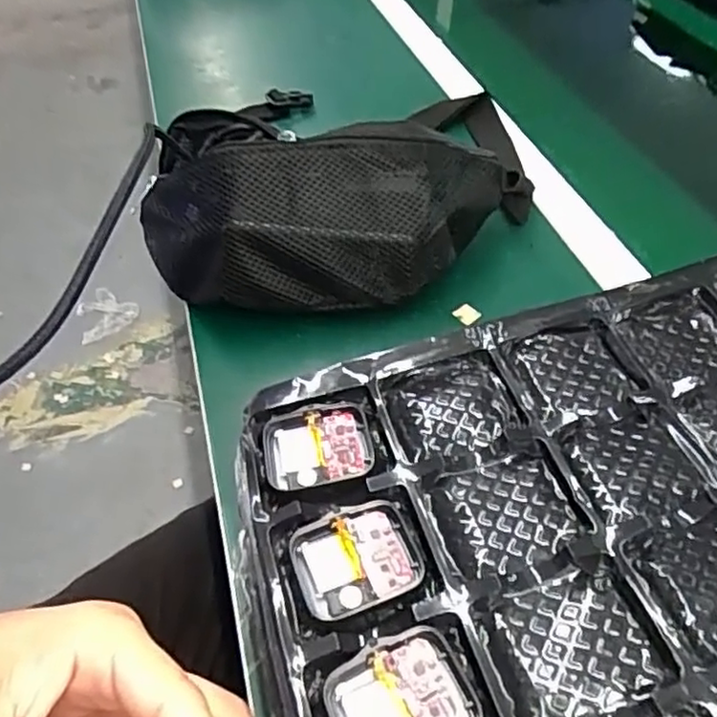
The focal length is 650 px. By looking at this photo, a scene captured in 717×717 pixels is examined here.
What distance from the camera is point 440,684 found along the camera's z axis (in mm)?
203

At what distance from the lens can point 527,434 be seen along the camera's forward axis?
26.0 centimetres

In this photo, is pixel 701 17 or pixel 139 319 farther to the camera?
pixel 139 319

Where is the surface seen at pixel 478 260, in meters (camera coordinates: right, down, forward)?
(0.093, -0.076, 0.500)

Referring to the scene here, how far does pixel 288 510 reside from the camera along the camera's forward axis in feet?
0.800

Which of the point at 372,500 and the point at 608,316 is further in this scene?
the point at 608,316

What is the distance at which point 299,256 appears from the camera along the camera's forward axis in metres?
0.429

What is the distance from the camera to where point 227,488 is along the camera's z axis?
14.85 inches

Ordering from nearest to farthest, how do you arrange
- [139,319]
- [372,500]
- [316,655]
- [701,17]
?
1. [316,655]
2. [372,500]
3. [701,17]
4. [139,319]

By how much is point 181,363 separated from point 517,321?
3.917 feet

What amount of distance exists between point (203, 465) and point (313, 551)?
107.6 cm

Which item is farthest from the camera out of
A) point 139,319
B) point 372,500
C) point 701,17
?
point 139,319

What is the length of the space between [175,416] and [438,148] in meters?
0.973

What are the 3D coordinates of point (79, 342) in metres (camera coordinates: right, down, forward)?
(-0.602, -0.034, 1.423)

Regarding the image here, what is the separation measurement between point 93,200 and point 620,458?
69.06 inches

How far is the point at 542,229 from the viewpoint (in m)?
0.548

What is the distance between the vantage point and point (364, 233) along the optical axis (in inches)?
16.96

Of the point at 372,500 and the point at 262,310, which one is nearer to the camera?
the point at 372,500

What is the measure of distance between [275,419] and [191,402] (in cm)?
109.9

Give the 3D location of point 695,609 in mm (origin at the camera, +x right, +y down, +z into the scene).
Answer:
(110, 82, 208)

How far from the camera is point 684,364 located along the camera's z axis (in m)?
0.286

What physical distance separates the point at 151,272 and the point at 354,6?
37.15 inches

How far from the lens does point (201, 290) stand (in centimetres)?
46.9
